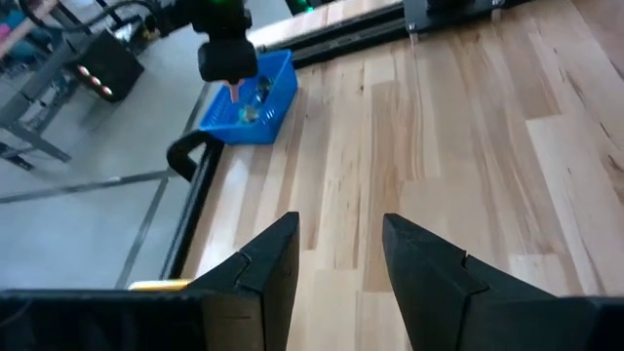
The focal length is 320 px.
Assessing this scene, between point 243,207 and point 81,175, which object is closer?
point 243,207

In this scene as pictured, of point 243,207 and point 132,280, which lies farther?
point 132,280

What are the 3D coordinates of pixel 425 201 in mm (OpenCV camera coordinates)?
(114, 23, 322)

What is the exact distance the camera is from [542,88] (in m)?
0.340

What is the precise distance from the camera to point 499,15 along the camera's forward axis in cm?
41.8

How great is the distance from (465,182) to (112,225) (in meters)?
2.254

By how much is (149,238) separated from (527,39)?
1.930 meters

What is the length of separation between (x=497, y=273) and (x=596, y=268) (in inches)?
9.87

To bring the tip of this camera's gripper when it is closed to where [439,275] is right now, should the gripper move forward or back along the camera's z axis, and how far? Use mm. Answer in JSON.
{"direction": "back", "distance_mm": 42}

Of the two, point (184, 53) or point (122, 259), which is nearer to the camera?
point (122, 259)

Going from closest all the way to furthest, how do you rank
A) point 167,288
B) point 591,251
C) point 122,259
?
point 591,251, point 167,288, point 122,259

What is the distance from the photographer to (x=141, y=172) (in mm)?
2229

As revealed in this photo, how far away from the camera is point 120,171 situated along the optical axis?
236.3 centimetres

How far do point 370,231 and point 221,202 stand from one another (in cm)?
22.1

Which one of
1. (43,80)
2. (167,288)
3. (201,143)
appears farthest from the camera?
(43,80)

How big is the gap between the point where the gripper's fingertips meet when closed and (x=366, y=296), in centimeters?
21.0

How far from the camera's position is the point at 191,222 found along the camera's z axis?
430 mm

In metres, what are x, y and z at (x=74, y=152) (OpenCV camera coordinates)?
(-2.214, -0.241, 2.889)

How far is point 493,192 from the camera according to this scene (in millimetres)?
300

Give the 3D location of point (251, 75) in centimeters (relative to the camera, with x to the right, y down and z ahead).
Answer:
(-7.0, -11.4, 35.0)

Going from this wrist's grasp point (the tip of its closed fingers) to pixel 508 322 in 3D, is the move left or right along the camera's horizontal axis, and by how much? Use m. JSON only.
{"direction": "right", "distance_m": 0.020}

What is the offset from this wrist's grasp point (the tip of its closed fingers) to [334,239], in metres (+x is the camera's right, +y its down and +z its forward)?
(0.012, 0.046, 0.231)

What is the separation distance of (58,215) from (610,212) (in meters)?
3.018

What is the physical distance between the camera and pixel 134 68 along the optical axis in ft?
10.536

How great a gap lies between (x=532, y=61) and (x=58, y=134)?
4.126 metres

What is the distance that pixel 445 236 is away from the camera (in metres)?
0.296

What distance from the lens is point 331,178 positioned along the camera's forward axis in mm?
387
